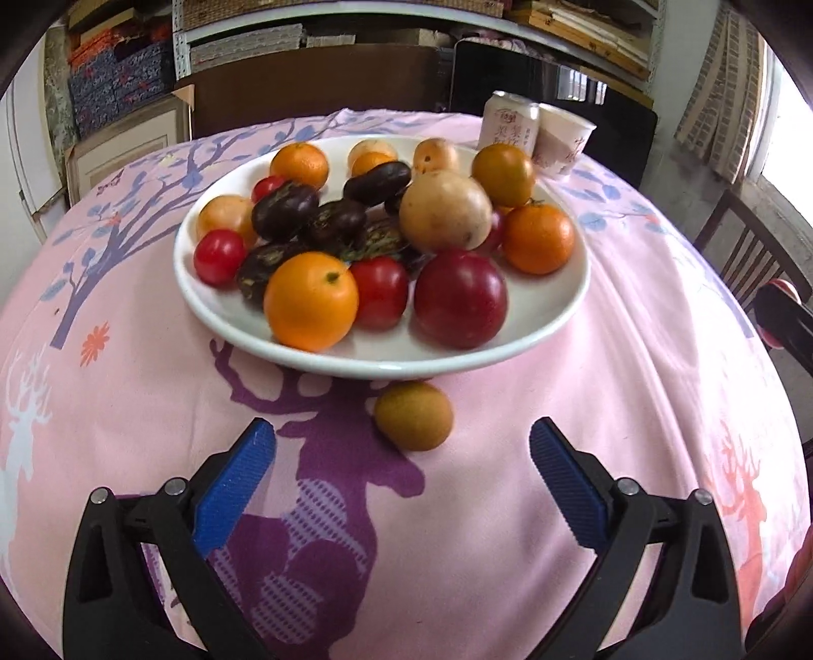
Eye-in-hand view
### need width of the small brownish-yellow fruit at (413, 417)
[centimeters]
About 2.8 centimeters.

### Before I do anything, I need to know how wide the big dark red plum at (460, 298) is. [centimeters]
About 4.0 centimeters.

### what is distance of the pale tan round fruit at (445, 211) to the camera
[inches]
About 4.7 inches.

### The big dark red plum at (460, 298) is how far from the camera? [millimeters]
About 119 millimeters.

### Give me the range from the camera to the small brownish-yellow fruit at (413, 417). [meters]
About 0.104 meters.

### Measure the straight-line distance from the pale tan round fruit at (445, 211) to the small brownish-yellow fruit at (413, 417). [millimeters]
About 81 millimeters.

